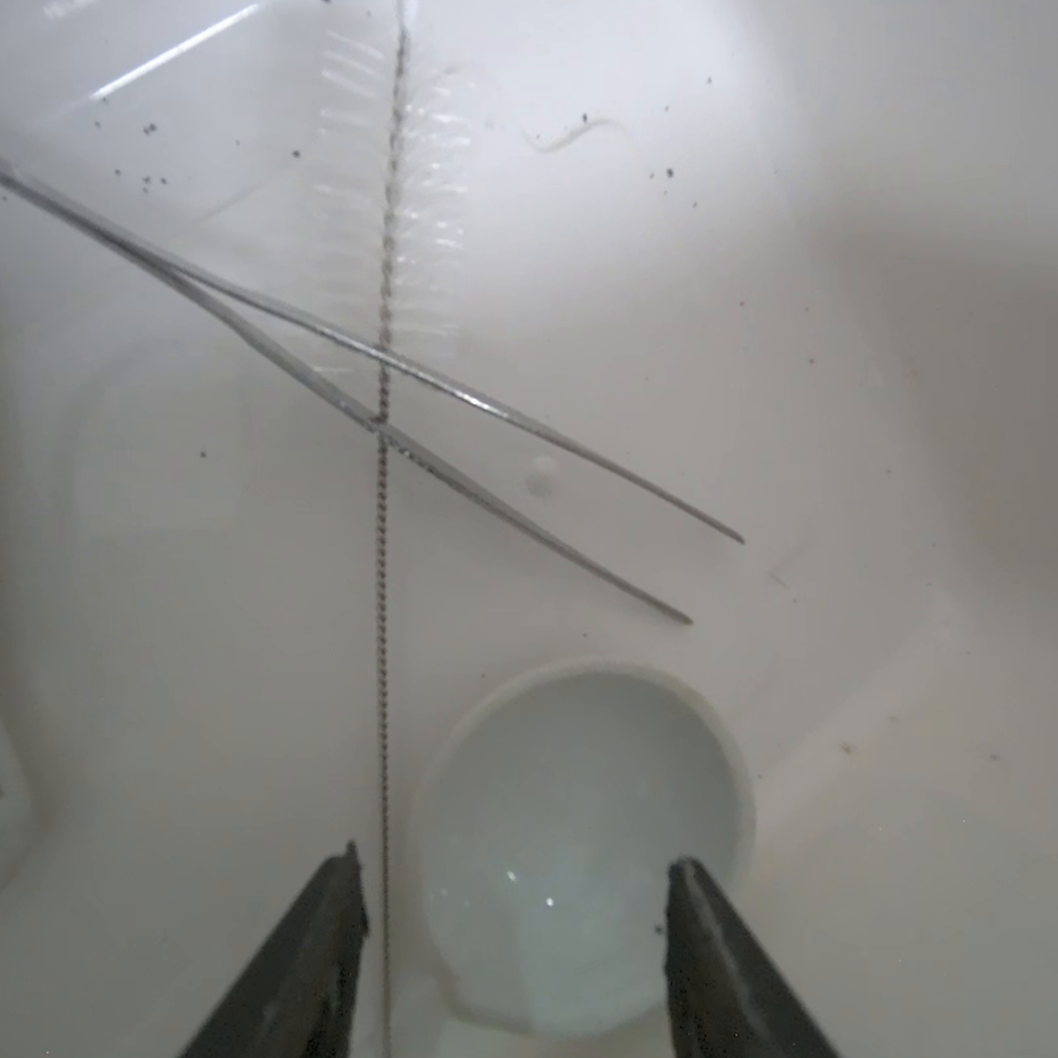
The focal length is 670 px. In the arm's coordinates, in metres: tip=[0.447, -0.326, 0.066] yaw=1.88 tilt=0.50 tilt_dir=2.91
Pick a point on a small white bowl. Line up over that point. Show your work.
Small white bowl: at (587, 780)
Spot straight below the gripper: (450, 782)
Error right in the image ≈ 0.029 m
Error up in the image ≈ -0.003 m
Image right, in the arm's axes = (cos(yaw), sin(yaw)) = (cos(1.88), sin(1.88)) = (-0.304, 0.953)
Image up, in the arm's axes = (-sin(yaw), cos(yaw)) = (-0.953, -0.304)
Move = error right × image right + error up × image up = 0.029 × (-0.304, 0.953) + (-0.003) × (-0.953, -0.304) = (-0.006, 0.029) m
Goal = tip + move = (0.447, -0.326) + (-0.006, 0.029) = (0.441, -0.297) m
Length of the move = √((-0.006)² + 0.029²) = 0.030 m
Lined up before moving (within 0.02 m)? 0.030 ≥ 0.02, so no
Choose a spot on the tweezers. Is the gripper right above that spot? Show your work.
Tweezers: at (163, 266)
Spot straight below the gripper: (450, 782)
Error right in the image ≈ -0.048 m
Error up in the image ≈ 0.089 m
Image right, in the arm's axes = (cos(yaw), sin(yaw)) = (cos(1.88), sin(1.88)) = (-0.304, 0.953)
Image up, in the arm's axes = (-sin(yaw), cos(yaw)) = (-0.953, -0.304)
Move = error right × image right + error up × image up = -0.048 × (-0.304, 0.953) + 0.089 × (-0.953, -0.304) = (-0.070, -0.073) m
Goal = tip + move = (0.447, -0.326) + (-0.070, -0.073) = (0.377, -0.399) m
Length of the move = √((-0.070)² + (-0.073)²) = 0.101 m
Lined up (within 0.02 m)? 0.101 ≥ 0.02, so no
